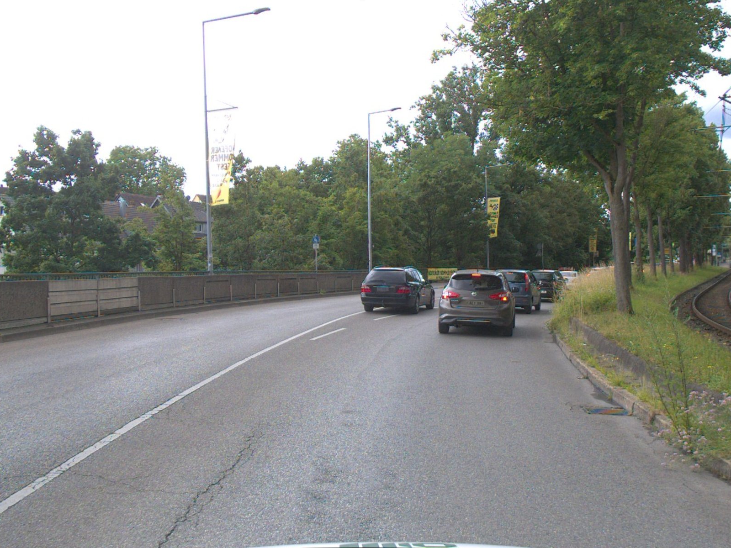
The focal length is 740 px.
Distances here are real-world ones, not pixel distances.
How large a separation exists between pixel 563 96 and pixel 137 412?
11875 millimetres

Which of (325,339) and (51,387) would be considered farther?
(325,339)

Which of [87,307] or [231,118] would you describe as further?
[231,118]

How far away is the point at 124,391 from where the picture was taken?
8971mm

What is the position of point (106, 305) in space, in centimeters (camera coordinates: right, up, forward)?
(-646, -74, 1832)

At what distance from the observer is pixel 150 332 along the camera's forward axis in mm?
16360

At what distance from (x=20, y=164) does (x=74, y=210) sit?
9.75 ft

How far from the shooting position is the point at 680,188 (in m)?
57.4

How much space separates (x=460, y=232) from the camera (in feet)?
223

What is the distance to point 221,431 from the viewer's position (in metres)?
6.93

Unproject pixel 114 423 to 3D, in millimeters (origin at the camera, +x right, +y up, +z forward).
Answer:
(-2455, -1393, 7206)

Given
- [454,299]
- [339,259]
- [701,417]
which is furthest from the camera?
[339,259]

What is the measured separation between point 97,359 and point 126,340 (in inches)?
117

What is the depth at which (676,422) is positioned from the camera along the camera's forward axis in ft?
21.7

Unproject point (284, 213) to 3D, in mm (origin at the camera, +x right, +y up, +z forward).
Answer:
(-5592, 3952, 50725)

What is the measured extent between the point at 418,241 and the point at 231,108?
1613 inches

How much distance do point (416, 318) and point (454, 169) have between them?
4740cm

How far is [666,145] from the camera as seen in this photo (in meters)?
47.7

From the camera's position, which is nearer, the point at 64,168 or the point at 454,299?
the point at 454,299

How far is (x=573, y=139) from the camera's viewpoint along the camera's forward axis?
18318 mm

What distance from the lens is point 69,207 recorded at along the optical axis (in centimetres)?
3033

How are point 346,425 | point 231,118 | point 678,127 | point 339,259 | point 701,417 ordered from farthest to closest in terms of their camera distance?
point 339,259 → point 678,127 → point 231,118 → point 346,425 → point 701,417

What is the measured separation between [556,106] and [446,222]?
51584mm
